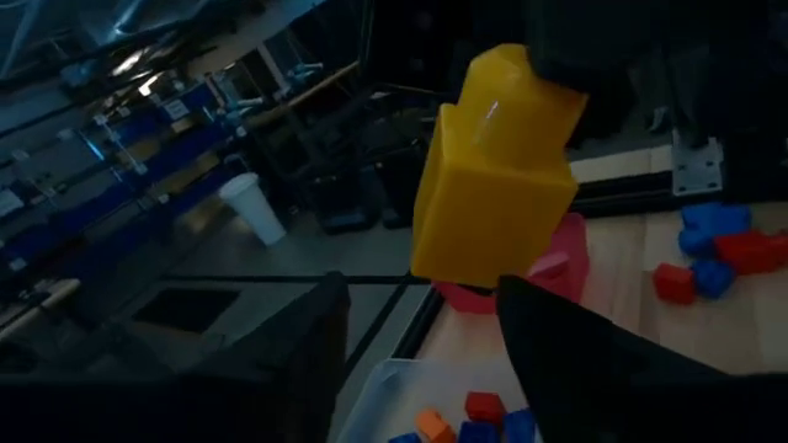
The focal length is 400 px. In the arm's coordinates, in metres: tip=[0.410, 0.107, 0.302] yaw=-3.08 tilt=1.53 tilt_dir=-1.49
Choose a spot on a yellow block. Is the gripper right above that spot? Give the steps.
Yellow block: pixel (494, 172)
Spot straight below the gripper: (433, 294)
Offset right in the image ≈ 0.025 m
Offset up in the image ≈ -0.011 m (measured parallel to the ground, though from here the point appears above the landing spot)
Image right, in the arm's axes = (cos(yaw), sin(yaw)) = (cos(-3.08), sin(-3.08)) = (-0.998, -0.062)
Image up, in the arm's axes = (-sin(yaw), cos(yaw)) = (0.062, -0.998)
Move = offset right × image right + offset up × image up = 0.025 × (-0.998, -0.062) + (-0.011) × (0.062, -0.998) = (-0.026, 0.009) m
Goal = tip + move = (0.410, 0.107) + (-0.026, 0.009) = (0.384, 0.116) m
Length of the move = √((-0.026)² + 0.009²) = 0.028 m
Lined up (within 0.02 m)? 0.028 ≥ 0.02, so no
